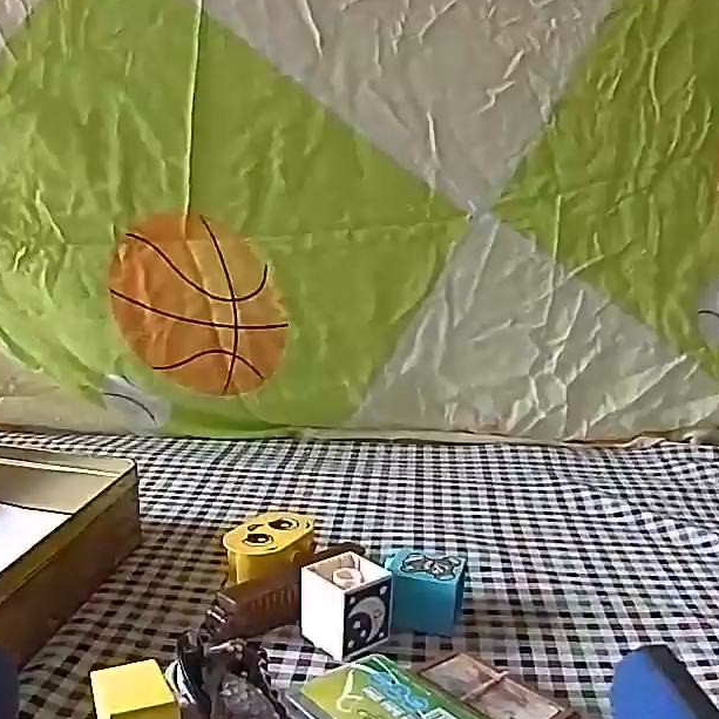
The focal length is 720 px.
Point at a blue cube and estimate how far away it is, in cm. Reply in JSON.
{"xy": [431, 583], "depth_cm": 34.8}
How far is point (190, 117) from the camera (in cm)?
54.7
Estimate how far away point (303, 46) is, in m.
0.53
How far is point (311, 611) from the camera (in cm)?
33.7
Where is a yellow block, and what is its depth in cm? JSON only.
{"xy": [137, 716], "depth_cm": 21.9}
